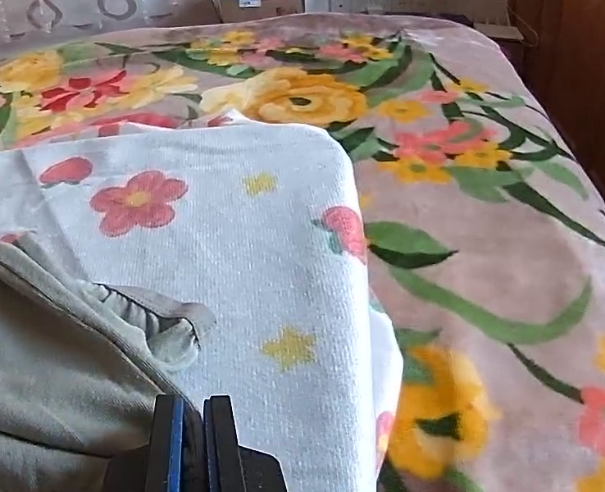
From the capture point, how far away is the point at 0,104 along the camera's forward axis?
1.05m

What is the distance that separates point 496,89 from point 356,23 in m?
0.45

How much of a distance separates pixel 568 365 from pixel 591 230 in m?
0.27

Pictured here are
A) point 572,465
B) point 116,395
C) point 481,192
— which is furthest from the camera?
point 481,192

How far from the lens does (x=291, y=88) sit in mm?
1022

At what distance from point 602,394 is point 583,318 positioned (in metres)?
0.11

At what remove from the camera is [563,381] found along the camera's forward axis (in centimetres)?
53.9

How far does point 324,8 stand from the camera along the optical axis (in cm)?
183.7

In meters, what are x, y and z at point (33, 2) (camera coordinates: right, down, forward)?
(-1.037, -1.043, 1.741)

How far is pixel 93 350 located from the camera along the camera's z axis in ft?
0.47

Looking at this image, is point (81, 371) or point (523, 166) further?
point (523, 166)

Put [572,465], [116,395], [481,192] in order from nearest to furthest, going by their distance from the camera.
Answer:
[116,395], [572,465], [481,192]

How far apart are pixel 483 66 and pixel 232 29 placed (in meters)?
0.65

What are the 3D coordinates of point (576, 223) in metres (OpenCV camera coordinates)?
(0.438, -0.044, 0.733)

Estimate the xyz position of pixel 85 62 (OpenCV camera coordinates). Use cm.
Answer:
(-53.1, -48.4, 118.0)

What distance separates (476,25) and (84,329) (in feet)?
6.57

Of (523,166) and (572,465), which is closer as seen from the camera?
(572,465)

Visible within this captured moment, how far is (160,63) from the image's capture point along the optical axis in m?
1.14

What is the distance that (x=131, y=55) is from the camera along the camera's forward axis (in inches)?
46.83

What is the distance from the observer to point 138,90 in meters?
1.04

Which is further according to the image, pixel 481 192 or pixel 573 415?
pixel 481 192

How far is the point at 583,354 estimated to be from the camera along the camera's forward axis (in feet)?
1.85

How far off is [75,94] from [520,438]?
1072 millimetres
